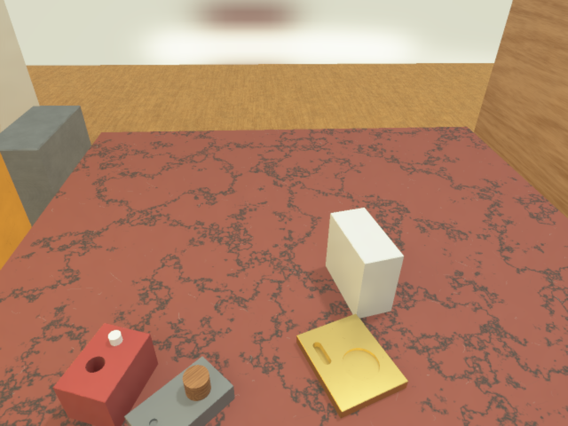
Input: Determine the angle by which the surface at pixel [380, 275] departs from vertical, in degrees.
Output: 0°
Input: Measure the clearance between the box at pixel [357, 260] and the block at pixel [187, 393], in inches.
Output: 6.5 in
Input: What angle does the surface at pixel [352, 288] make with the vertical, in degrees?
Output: 0°
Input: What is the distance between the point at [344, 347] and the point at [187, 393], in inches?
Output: 6.6 in
